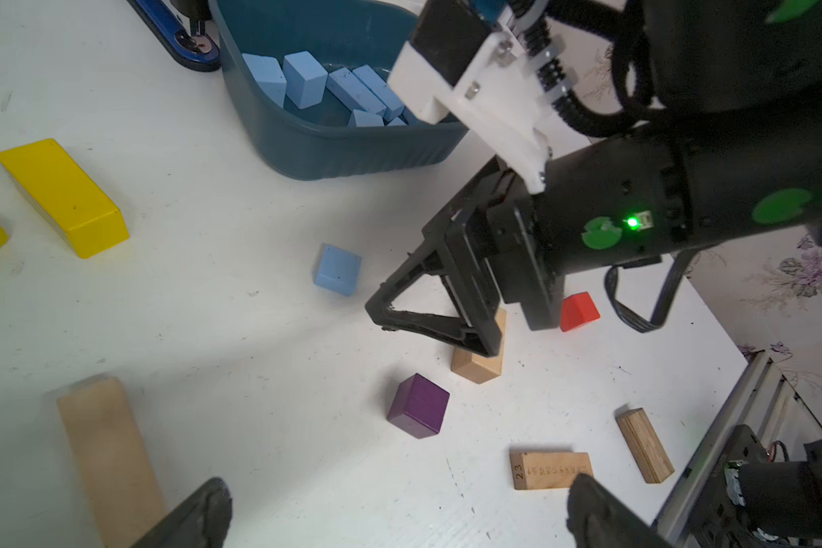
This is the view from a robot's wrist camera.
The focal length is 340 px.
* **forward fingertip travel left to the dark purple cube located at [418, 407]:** 112 millimetres
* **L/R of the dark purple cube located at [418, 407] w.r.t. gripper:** right
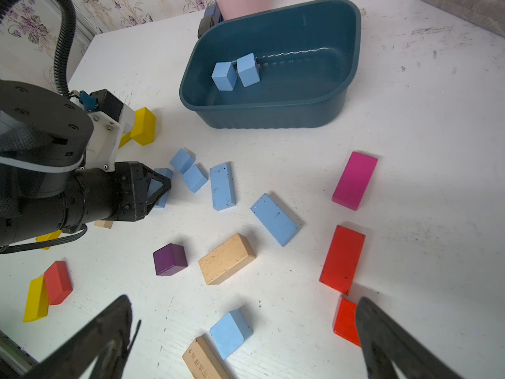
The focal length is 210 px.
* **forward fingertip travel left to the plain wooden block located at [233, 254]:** 125 millimetres
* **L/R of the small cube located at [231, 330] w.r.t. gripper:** left
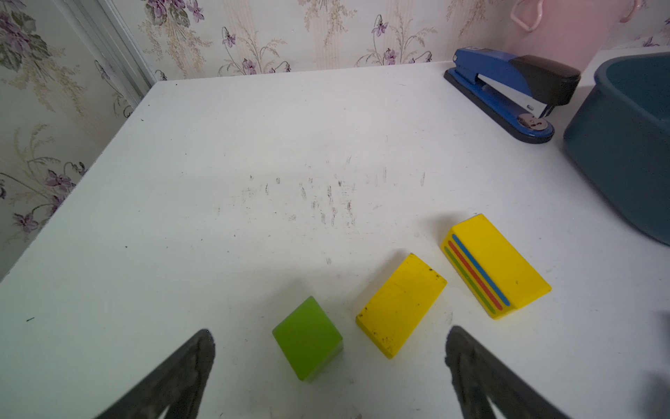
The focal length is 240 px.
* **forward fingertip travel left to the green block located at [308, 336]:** 24 millimetres
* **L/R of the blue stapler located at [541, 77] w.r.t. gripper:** right
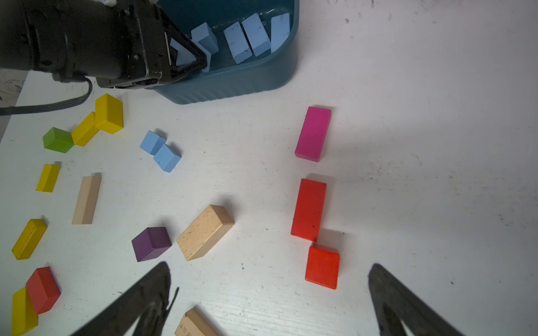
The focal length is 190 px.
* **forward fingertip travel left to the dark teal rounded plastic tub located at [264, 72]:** 194 millimetres
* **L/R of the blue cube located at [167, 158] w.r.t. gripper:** left
